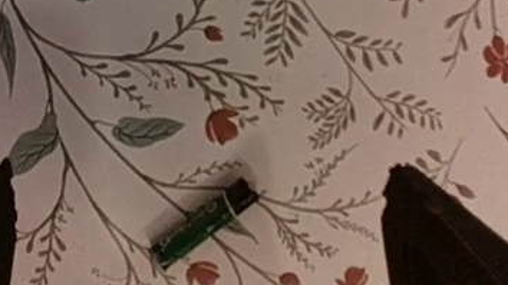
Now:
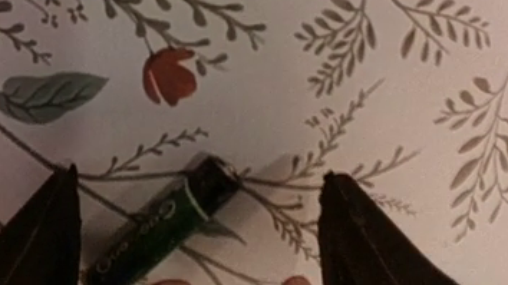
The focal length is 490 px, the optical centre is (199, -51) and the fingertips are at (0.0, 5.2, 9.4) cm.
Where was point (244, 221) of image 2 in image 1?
[258, 226]
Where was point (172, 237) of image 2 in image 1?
[211, 226]
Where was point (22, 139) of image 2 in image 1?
[125, 156]
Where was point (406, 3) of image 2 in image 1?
[379, 95]
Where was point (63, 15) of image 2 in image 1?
[162, 82]
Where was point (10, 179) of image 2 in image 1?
[112, 181]
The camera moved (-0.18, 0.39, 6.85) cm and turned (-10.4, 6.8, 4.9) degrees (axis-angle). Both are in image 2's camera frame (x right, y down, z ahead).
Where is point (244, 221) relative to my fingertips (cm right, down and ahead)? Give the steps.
Same point in image 1: (258, 226)
Lens distortion: too large to triangulate
Estimated depth ≈ 10.1 cm
Right of the camera ≈ 1.0 cm
Down from the camera ≈ 6.3 cm
Offset = (right, down, depth) − fingertips = (1.0, 6.3, 10.1) − (0.0, 5.2, 9.4) = (1.0, 1.1, 0.7) cm
Would the fingertips close on that exact spot? maybe
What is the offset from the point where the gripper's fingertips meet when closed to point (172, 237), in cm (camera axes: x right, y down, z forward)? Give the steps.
Same point in image 1: (211, 226)
Lens distortion: too large to triangulate
Estimated depth ≈ 9.2 cm
Right of the camera ≈ -0.6 cm
Down from the camera ≈ 6.1 cm
Offset = (right, down, depth) − fingertips = (-0.6, 6.1, 9.2) − (0.0, 5.2, 9.4) = (-0.6, 0.9, -0.2) cm
Would the fingertips close on that exact spot? yes
